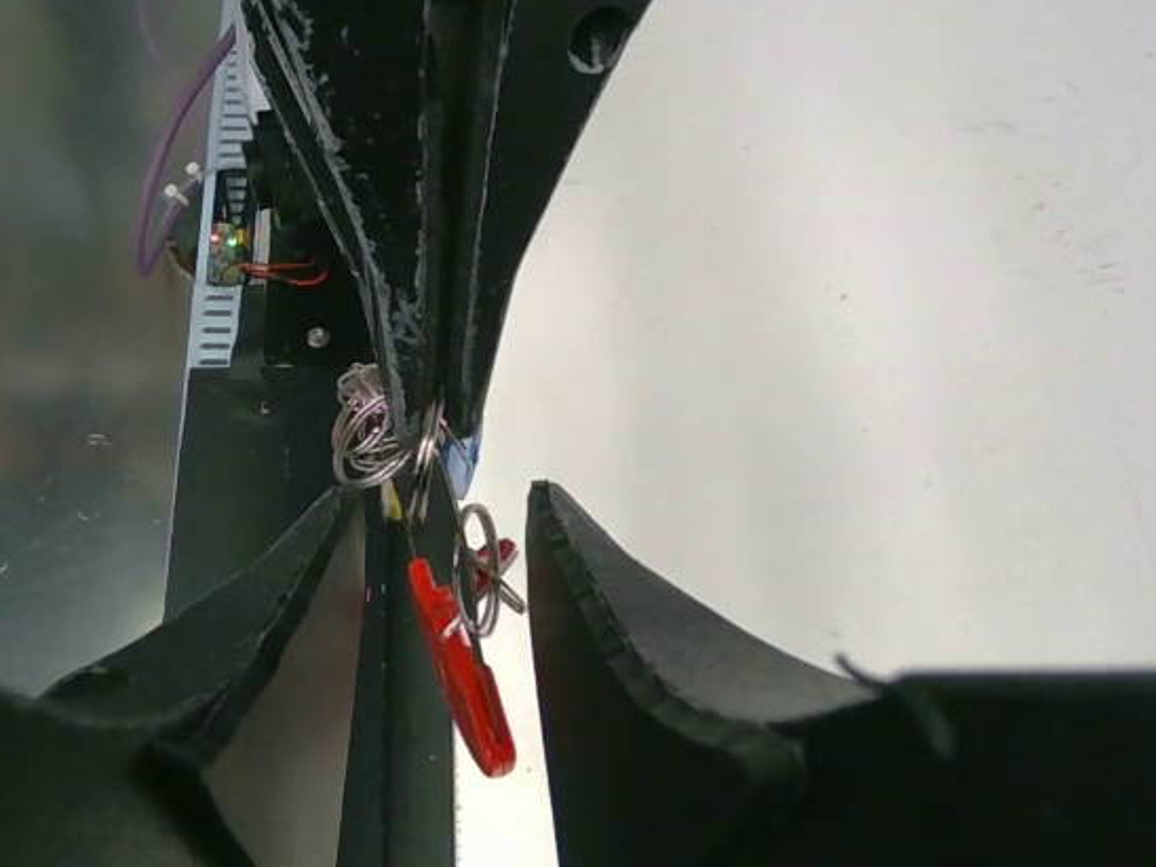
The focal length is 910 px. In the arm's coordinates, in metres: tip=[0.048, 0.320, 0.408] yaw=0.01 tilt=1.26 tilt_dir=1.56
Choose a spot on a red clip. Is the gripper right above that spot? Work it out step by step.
Red clip: at (465, 676)
Going straight down, the gripper lands at: (406, 675)
Error right in the picture ≈ 0.007 m
Error up in the picture ≈ -0.025 m
Picture right, in the arm's axes = (cos(yaw), sin(yaw)) = (cos(0.01), sin(0.01)) = (1.000, 0.010)
Picture up, in the arm's axes = (-sin(yaw), cos(yaw)) = (-0.010, 1.000)
Move = error right · picture right + error up · picture up = 0.007 · (1.000, 0.010) + (-0.025) · (-0.010, 1.000) = (0.007, -0.025) m
Target = tip + move = (0.048, 0.320) + (0.007, -0.025) = (0.055, 0.295) m
Length of the move = √(0.007² + (-0.025)²) = 0.026 m
Lined up (within 0.02 m)? 0.026 ≥ 0.02, so no
